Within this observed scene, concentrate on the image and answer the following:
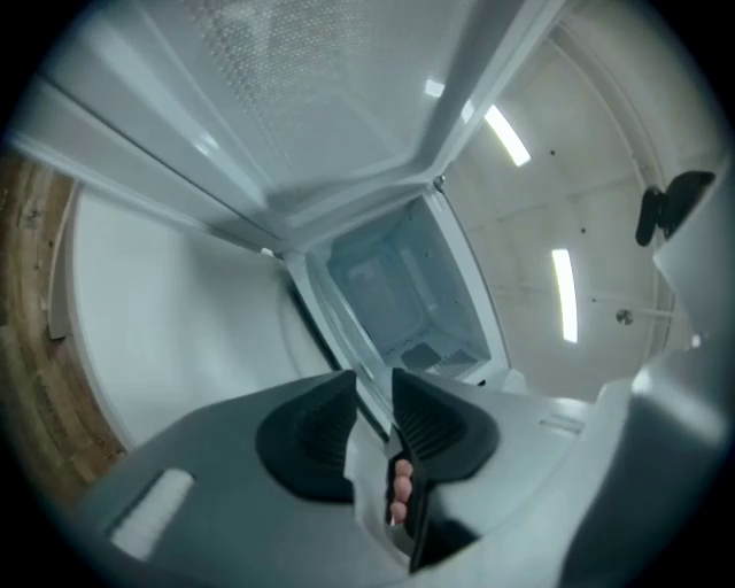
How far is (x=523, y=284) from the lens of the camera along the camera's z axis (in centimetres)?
249.6

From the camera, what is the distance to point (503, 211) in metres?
2.288

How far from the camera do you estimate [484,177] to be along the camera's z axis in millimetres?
2278

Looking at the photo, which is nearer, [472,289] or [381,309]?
[472,289]

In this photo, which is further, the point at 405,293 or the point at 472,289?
the point at 405,293

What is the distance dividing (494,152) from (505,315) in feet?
10.570

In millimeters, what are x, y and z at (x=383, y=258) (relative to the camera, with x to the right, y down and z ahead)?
(44, -75, 460)

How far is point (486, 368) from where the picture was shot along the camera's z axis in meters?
0.233

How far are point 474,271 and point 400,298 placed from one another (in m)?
0.252

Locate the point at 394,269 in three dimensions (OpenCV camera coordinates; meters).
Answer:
(0.075, -0.047, 0.461)

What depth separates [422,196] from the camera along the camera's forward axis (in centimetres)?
22.4

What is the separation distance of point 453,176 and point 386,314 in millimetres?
3724

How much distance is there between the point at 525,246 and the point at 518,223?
389 mm

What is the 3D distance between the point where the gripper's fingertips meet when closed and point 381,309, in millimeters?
362

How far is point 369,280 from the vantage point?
0.464 meters

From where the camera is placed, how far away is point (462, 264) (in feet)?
0.761

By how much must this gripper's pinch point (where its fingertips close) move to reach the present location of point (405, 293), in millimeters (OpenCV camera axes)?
(100, -35, 357)

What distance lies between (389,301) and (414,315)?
0.263 ft

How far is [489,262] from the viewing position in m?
3.147

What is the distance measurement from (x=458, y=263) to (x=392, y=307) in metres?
0.263

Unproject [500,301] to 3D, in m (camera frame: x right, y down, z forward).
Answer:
(2.952, 0.328, 3.263)

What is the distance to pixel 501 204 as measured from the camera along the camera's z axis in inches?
89.22
